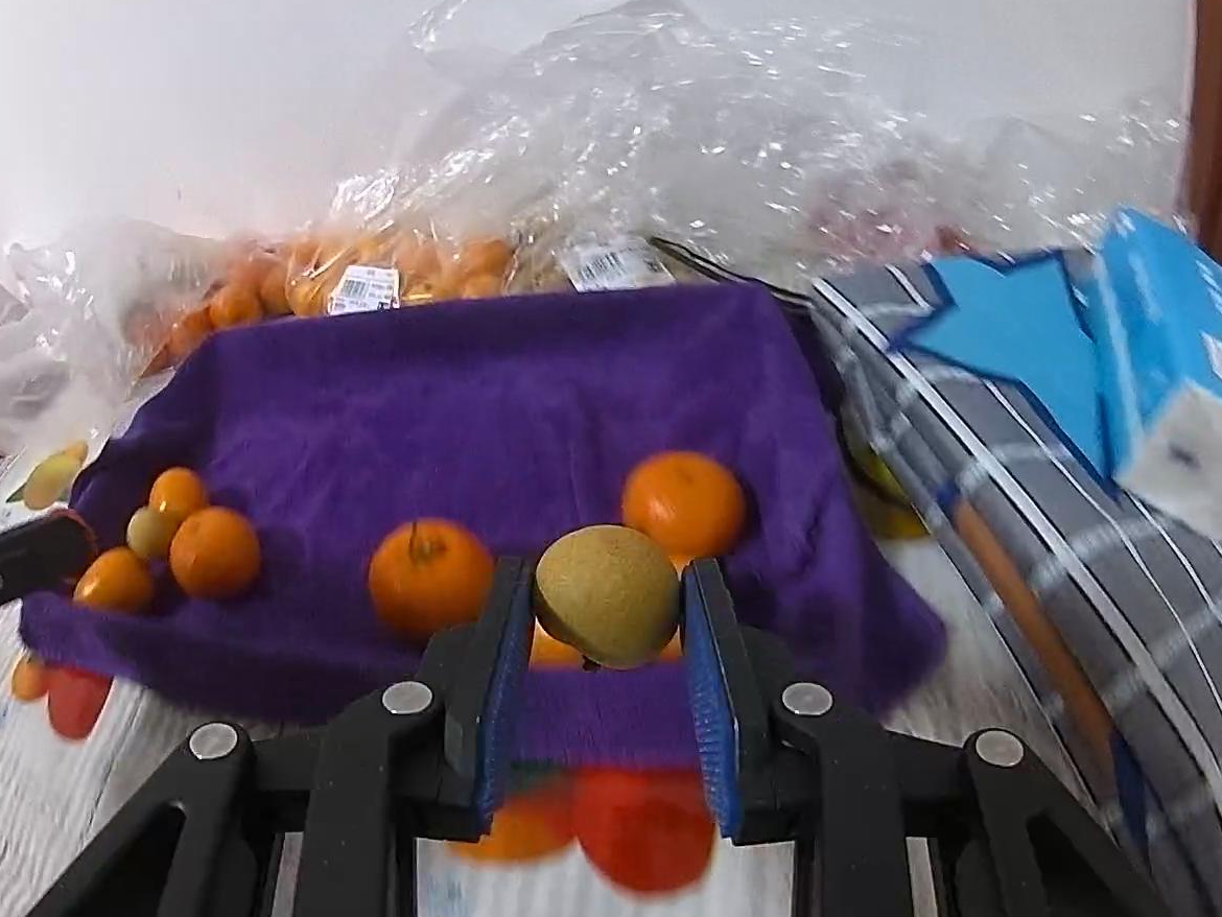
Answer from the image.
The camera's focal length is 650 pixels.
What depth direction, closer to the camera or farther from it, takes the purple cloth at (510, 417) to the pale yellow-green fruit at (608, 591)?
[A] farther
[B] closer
B

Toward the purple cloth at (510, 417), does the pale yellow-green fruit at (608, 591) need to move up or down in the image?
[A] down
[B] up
B

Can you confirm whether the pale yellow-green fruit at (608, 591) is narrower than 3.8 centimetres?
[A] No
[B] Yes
B

